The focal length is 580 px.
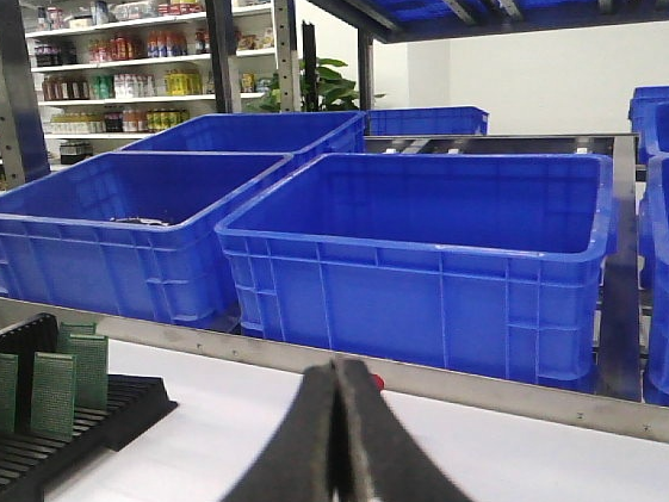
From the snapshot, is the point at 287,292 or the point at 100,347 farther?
the point at 287,292

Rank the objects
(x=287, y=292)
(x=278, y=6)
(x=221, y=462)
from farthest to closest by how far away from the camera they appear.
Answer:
(x=278, y=6) > (x=287, y=292) > (x=221, y=462)

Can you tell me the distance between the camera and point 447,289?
1.871ft

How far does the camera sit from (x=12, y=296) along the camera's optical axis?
0.917 meters

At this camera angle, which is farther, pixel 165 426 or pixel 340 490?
pixel 165 426

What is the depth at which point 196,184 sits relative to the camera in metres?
1.083

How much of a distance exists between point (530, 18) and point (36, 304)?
1.714 metres

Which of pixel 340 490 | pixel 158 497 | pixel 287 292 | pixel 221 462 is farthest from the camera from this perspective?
pixel 287 292

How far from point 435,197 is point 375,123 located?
3.651 ft

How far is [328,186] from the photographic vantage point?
90.6 centimetres

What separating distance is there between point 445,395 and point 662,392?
0.651 feet

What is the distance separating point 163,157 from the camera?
1.092m

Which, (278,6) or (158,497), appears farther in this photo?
(278,6)

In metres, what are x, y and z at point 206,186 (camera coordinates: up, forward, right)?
(0.119, 1.074, -0.235)

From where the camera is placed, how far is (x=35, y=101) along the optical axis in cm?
100.9

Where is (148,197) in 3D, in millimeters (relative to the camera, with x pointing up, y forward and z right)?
(104, 1136, -361)

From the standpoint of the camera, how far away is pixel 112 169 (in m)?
1.111

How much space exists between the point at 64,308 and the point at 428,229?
0.551m

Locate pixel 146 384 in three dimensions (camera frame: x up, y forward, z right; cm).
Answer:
(-14.3, 62.8, -20.1)

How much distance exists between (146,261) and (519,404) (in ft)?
1.581

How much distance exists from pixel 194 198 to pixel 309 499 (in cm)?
106.4

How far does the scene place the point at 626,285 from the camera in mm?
698

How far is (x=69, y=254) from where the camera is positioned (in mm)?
823
